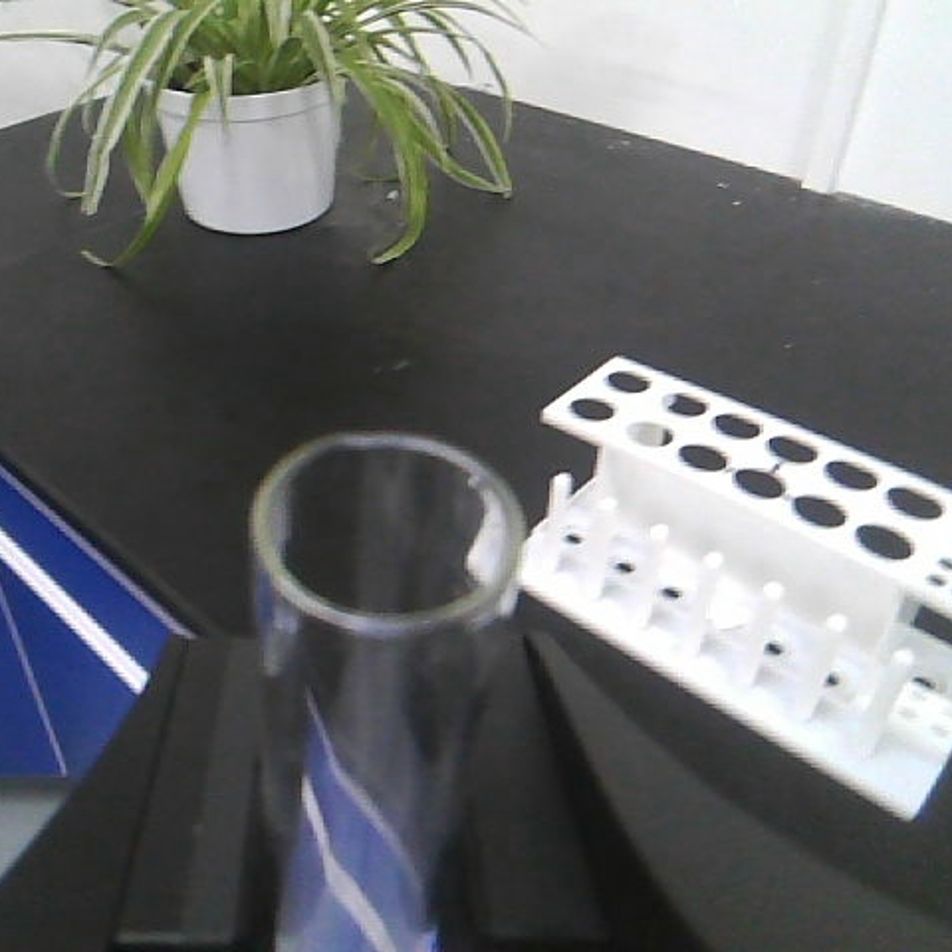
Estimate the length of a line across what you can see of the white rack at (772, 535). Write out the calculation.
True size ≈ 13.8 cm
Endpoints: (688, 689), (826, 439)
Size in pixels = √((826 − 688)² + (689 − 439)²) = 286 px
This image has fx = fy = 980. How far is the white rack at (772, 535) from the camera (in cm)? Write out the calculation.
Depth = focal length × true size / size in pixels = 980 × 13.8 / 286 = 47.3 cm
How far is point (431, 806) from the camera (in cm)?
8.6
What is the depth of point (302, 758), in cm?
8.9
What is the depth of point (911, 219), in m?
0.883
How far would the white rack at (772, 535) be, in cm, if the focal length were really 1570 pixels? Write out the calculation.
Depth = focal length × true size / size in pixels = 1570 × 13.8 / 286 = 75.8 cm
